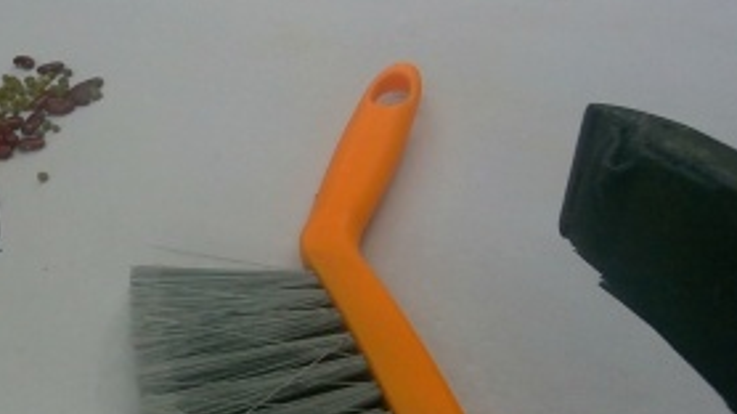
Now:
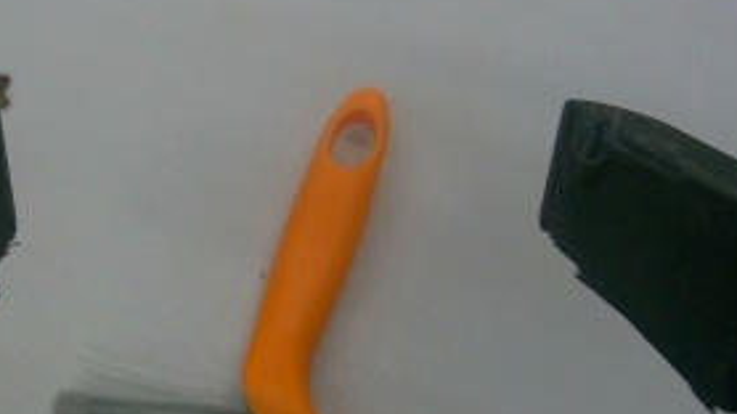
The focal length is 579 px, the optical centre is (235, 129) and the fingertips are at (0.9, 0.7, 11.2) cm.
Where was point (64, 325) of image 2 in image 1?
[138, 231]
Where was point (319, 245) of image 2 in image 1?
[365, 151]
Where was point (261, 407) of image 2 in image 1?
[318, 253]
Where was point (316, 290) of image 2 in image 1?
[365, 182]
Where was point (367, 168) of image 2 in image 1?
[404, 101]
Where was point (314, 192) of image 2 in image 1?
[359, 118]
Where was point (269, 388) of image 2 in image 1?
[325, 242]
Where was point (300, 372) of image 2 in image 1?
[353, 235]
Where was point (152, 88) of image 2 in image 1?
[219, 81]
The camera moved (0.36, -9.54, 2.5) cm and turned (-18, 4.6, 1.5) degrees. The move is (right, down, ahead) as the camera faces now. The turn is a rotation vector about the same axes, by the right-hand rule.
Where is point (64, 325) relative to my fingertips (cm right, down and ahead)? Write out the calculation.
In image 1: (138, 231)
Lens distortion: small
Corrected for the turn = (138, 231) rotated by (18, -4.6, -1.5) degrees = (90, 51)
Disparity in y = 51 − 325 = -274 px
Pixels from centre = 51 − 129 = -78 px
Depth = (focal length × move down − pixels from centre × move ahead) / disparity = (579 × (-9.54) − (-78) × 2.5) / (-274) = (-5523.66 − (-195)) / (-274) = -5328.66 / (-274) = 19.4 cm
Right of the camera = (x − centre x) × depth / focal length = (64 − 235) × 19.4 / 579 = -5.7 cm
Down from the camera = (y − centre y) × depth / focal length = (325 − 129) × 19.4 / 579 = 6.6 cm
Offset = (right, down, depth) − fingertips = (-5.7, 6.6, 19.4) − (0.9, 0.7, 11.2) = (-6.6, 5.9, 8.2) cm
Between the fingers? no
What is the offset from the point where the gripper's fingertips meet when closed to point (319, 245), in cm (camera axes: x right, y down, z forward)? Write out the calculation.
In image 1: (365, 151)
Lens distortion: small
Corrected for the turn = (365, 151) rotated by (18, -4.6, -1.5) degrees = (319, -37)
Disparity in y = -37 − 245 = -282 px
Pixels from centre = -37 − 129 = -166 px
Depth = (focal length × move down − pixels from centre × move ahead) / disparity = (579 × (-9.54) − (-166) × 2.5) / (-282) = (-5523.66 − (-415)) / (-282) = -5108.66 / (-282) = 18.1 cm
Right of the camera = (x − centre x) × depth / focal length = (319 − 235) × 18.1 / 579 = 2.6 cm
Down from the camera = (y − centre y) × depth / focal length = (245 − 129) × 18.1 / 579 = 3.6 cm
Offset = (right, down, depth) − fingertips = (2.6, 3.6, 18.1) − (0.9, 0.7, 11.2) = (1.7, 2.9, 6.9) cm
Between the fingers? no
